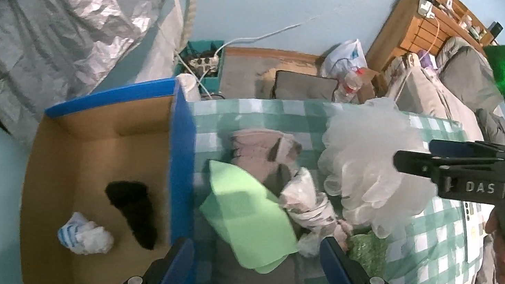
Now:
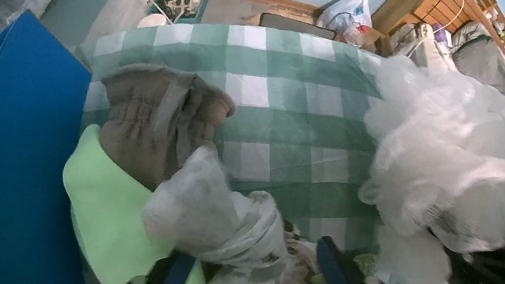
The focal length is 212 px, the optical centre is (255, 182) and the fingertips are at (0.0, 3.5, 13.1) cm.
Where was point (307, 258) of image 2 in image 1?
[345, 227]
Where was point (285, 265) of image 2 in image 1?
[335, 228]
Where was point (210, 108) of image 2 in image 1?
[293, 150]
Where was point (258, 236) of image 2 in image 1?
[327, 204]
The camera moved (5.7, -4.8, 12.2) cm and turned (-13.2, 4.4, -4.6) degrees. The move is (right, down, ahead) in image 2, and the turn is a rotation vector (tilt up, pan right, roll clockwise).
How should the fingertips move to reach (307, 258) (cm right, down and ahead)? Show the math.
Same point in image 1: (345, 227)
Lens distortion: small
Corrected for the turn = (345, 227) rotated by (13.2, -4.4, 4.6) degrees = (323, 183)
Disparity in y = 183 - 258 = -75 px
Pixels from centre = 183 - 182 = 1 px
Depth = (focal length * move down - pixels from centre * move ahead) / disparity = (212 * (-4.8) - 1 * 12.2) / (-75) = (-1017.6 - 12.2) / (-75) = -1029.8 / (-75) = 13.7 cm
Right of the camera: about 3.6 cm
Down from the camera: about 5.2 cm
Offset = (right, down, depth) - fingertips = (3.6, 5.2, 13.7) - (0.0, 3.5, 13.1) = (3.6, 1.7, 0.6) cm
Is that point where the fingertips would close? no
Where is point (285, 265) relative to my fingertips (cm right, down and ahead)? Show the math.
Same point in image 1: (335, 228)
Lens distortion: small
Corrected for the turn = (335, 228) rotated by (13.2, -4.4, 4.6) degrees = (313, 183)
Disparity in y = 183 - 265 = -82 px
Pixels from centre = 183 - 182 = 1 px
Depth = (focal length * move down - pixels from centre * move ahead) / disparity = (212 * (-4.8) - 1 * 12.2) / (-82) = (-1017.6 - 12.2) / (-82) = -1029.8 / (-82) = 12.6 cm
Right of the camera: about 1.9 cm
Down from the camera: about 5.3 cm
Offset = (right, down, depth) - fingertips = (1.9, 5.3, 12.6) - (0.0, 3.5, 13.1) = (1.9, 1.8, -0.5) cm
Is that point where the fingertips would close? maybe
